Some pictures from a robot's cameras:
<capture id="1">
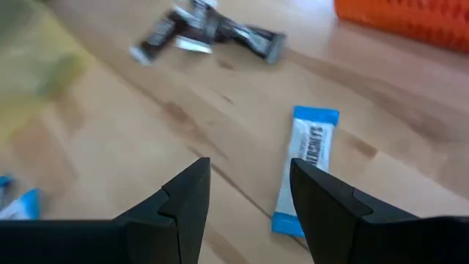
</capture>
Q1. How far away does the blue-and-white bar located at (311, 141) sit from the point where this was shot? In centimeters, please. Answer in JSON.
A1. {"value_cm": 17.4}

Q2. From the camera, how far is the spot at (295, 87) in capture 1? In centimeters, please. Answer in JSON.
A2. {"value_cm": 20.8}

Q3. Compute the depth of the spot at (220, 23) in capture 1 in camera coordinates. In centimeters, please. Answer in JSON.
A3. {"value_cm": 24.0}

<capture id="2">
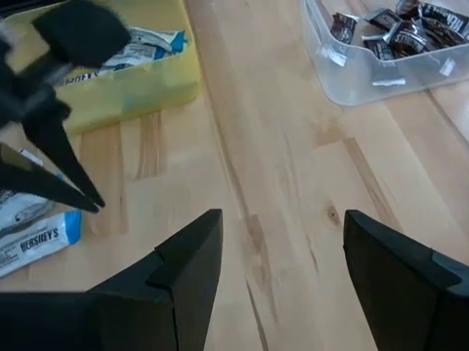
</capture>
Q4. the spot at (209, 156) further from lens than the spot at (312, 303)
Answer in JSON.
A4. {"value": true}

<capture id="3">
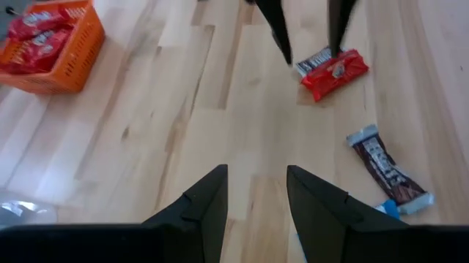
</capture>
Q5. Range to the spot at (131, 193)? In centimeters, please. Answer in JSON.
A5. {"value_cm": 27.2}

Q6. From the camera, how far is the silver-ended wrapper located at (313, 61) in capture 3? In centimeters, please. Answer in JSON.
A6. {"value_cm": 30.8}

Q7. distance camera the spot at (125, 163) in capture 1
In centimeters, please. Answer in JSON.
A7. {"value_cm": 22.2}

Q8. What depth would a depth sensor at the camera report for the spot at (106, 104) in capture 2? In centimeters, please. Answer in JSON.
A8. {"value_cm": 31.5}

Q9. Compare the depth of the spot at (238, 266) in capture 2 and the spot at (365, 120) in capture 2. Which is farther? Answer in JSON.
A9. {"value": "spot at (365, 120) in capture 2"}

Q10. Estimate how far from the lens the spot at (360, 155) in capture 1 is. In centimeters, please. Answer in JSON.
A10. {"value_cm": 17.2}

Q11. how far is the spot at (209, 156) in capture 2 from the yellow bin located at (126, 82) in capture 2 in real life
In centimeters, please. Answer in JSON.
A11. {"value_cm": 10.1}

